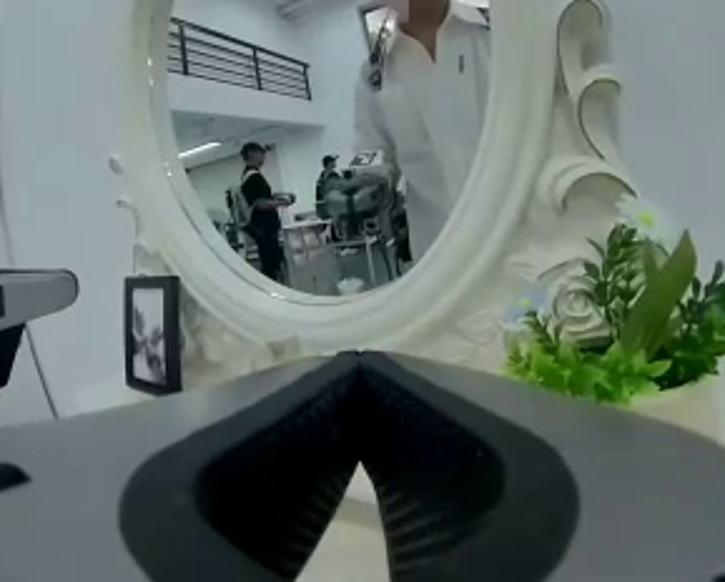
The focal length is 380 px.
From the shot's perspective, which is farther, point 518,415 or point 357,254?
point 357,254

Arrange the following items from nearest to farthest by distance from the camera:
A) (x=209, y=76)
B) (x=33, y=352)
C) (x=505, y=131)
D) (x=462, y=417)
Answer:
(x=462, y=417), (x=505, y=131), (x=209, y=76), (x=33, y=352)

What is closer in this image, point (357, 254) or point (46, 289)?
point (46, 289)

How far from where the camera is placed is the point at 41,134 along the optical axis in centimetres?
71.4

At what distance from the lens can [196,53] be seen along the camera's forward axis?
0.423 meters

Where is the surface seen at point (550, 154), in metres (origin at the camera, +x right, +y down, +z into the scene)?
(0.147, -0.098, 0.260)

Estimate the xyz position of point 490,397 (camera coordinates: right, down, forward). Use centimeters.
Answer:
(3.0, 2.6, 9.0)

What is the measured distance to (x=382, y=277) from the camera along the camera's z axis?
1.307 ft

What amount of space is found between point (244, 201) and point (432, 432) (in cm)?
42.8

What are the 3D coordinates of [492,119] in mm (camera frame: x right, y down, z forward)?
(109, -135, 276)

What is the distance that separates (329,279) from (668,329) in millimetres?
321

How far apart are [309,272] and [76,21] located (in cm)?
75.2

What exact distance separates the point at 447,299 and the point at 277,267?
0.710ft

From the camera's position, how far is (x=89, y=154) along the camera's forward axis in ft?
1.999

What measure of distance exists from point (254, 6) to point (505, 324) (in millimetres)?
460

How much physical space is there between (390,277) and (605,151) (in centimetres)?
23.3

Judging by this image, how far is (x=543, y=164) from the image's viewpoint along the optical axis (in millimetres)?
264

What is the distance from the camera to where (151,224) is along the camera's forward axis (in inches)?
18.75

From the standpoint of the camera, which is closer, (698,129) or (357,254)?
(698,129)

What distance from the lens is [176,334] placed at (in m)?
0.471

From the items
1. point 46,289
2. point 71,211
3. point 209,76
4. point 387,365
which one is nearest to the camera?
point 387,365

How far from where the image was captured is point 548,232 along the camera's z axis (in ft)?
0.930

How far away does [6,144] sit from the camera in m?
0.879
